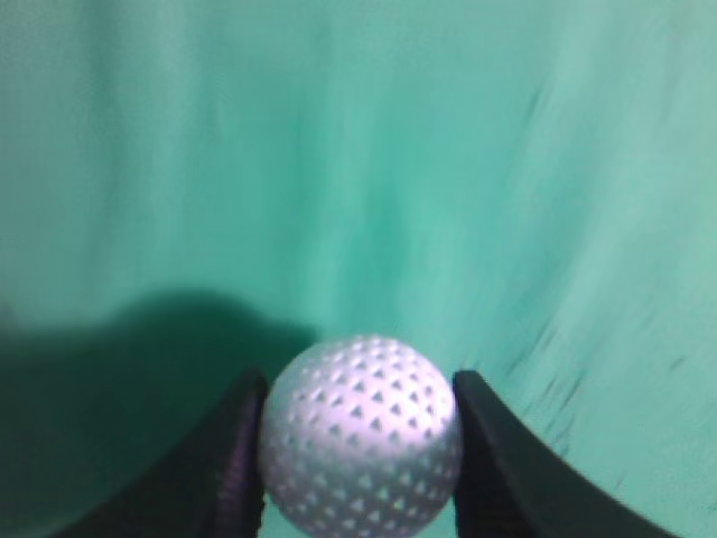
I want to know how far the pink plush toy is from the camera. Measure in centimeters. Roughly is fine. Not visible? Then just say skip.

skip

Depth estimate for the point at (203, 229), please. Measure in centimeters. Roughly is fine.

It's roughly 17 centimeters from the lens.

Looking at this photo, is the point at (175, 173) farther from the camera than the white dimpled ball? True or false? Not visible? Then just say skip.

True

